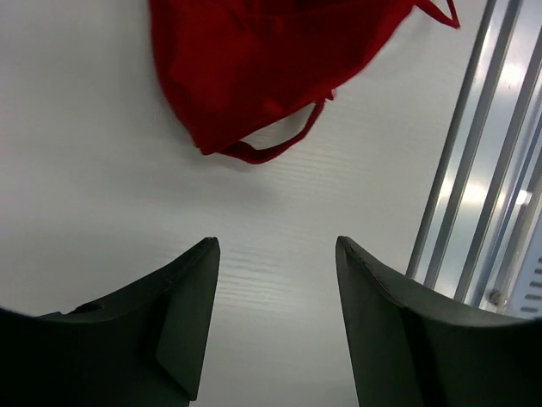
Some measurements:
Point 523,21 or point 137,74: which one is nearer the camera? Point 137,74.
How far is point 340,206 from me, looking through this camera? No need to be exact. Approx. 23 cm.
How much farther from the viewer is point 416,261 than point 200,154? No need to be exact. Approx. 4 cm.
